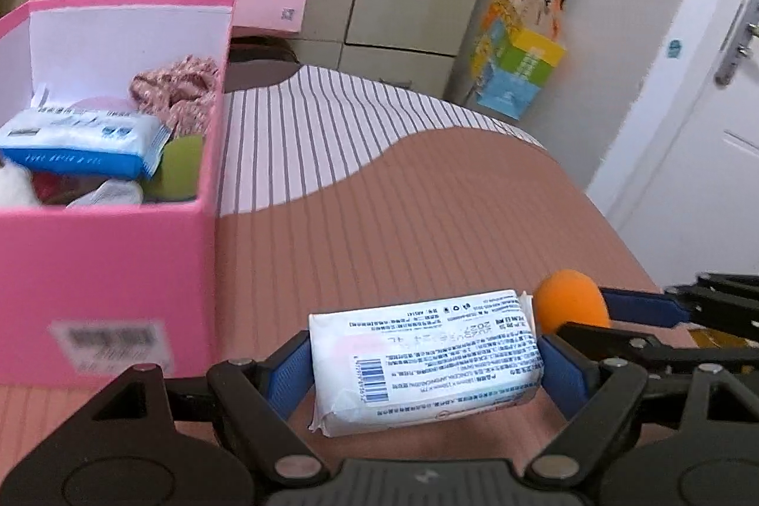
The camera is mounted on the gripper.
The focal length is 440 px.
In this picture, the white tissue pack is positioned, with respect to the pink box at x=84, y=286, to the right.
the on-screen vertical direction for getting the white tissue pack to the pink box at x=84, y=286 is up
